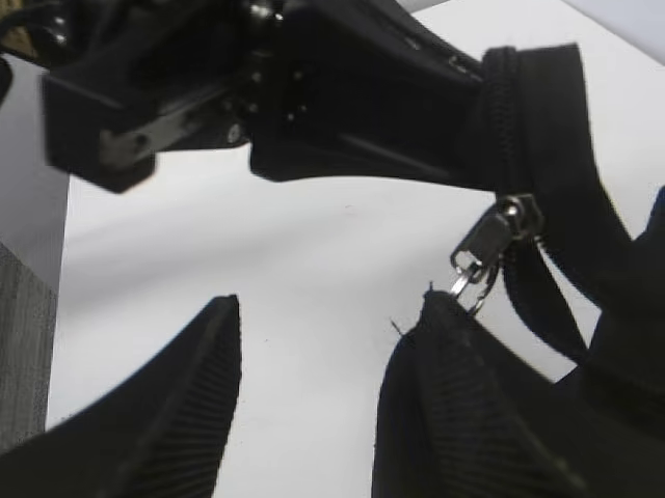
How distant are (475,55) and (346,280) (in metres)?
0.267

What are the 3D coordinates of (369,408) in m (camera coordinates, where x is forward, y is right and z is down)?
(0.302, 0.020, 0.105)

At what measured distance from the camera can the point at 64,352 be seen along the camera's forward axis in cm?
38.5

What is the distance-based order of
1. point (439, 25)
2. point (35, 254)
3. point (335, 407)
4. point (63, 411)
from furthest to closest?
1. point (35, 254)
2. point (439, 25)
3. point (63, 411)
4. point (335, 407)

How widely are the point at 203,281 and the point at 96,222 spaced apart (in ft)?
0.476

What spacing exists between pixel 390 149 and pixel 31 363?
52.72 inches

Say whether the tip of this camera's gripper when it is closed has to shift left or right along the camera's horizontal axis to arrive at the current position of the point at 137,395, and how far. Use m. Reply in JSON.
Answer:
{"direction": "left", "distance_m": 0.029}

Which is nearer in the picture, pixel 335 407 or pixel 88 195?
pixel 335 407

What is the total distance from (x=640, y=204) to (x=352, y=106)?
27.2 centimetres

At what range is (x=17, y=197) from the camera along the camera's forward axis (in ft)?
1.867

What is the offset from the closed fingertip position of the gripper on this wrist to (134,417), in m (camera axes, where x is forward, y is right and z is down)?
(-0.049, -0.027, 0.001)

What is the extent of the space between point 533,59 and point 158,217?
38.4 cm

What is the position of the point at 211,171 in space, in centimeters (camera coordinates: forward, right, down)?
(47.5, -11.5, -5.4)

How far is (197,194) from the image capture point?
0.460 meters

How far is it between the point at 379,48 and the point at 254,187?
31.9cm

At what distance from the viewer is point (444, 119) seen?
0.478 ft

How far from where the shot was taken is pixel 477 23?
1.691 feet

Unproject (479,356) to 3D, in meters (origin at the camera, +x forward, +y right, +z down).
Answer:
(0.089, 0.025, 0.022)

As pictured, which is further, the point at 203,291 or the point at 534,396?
the point at 203,291

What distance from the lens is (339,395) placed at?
311 millimetres

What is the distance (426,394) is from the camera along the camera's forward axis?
0.369ft

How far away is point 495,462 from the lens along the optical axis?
0.243 feet

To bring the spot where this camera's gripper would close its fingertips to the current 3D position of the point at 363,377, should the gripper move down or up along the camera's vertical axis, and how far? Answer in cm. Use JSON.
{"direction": "down", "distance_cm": 6.5}

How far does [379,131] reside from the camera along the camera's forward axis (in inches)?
6.09

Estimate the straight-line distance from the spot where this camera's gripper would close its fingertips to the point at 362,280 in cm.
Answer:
24.0

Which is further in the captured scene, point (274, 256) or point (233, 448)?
point (274, 256)

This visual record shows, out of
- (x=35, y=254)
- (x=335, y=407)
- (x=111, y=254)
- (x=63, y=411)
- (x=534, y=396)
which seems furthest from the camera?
(x=35, y=254)
